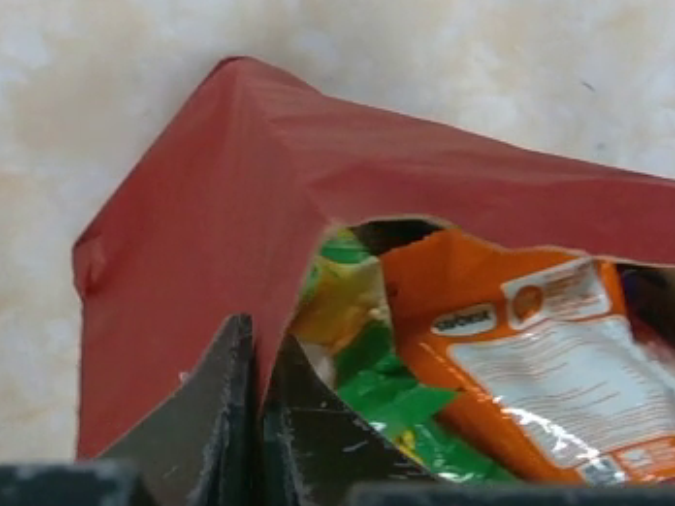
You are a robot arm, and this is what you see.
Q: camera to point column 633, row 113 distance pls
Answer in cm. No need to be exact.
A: 39 cm
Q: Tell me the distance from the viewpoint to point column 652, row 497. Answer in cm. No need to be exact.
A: 3 cm
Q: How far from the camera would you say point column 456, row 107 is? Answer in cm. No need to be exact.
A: 37 cm
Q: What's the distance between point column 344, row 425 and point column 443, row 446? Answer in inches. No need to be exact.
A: 6 in
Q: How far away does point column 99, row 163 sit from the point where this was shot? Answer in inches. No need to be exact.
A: 13 in
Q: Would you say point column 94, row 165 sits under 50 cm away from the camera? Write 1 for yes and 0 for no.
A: 1
